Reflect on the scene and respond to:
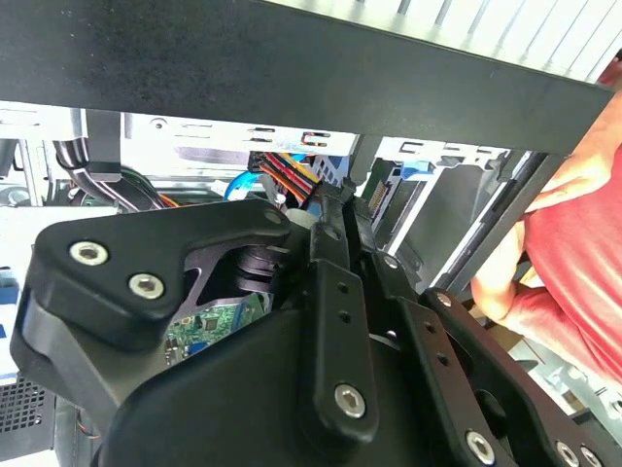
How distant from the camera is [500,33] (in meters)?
0.352

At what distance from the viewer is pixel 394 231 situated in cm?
23.2

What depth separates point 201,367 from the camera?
0.224ft

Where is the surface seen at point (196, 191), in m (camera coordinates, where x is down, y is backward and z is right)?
(-0.035, -0.341, -0.100)

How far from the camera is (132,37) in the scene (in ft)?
0.318

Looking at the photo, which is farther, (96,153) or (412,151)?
(412,151)

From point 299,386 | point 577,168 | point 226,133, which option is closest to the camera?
point 299,386

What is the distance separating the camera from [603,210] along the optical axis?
22.85 inches

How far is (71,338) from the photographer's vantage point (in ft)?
0.228

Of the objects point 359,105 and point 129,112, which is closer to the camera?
point 129,112

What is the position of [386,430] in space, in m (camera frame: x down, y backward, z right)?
(0.038, -0.072, 0.014)

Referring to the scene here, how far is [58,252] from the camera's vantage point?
0.071 metres

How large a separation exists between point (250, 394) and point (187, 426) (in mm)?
13

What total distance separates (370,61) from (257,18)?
4.1 centimetres

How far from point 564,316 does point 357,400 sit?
76.6cm

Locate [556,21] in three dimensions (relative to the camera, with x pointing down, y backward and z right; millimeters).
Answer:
(-201, -367, 238)

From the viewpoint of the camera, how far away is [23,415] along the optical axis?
0.257 m

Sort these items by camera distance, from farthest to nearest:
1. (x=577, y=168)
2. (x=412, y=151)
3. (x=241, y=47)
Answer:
(x=577, y=168) → (x=412, y=151) → (x=241, y=47)

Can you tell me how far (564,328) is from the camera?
0.679m

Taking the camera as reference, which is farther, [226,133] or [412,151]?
[412,151]

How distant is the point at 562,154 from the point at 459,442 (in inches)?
7.51

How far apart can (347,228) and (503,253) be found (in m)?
0.471

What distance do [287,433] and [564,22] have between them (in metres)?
0.462
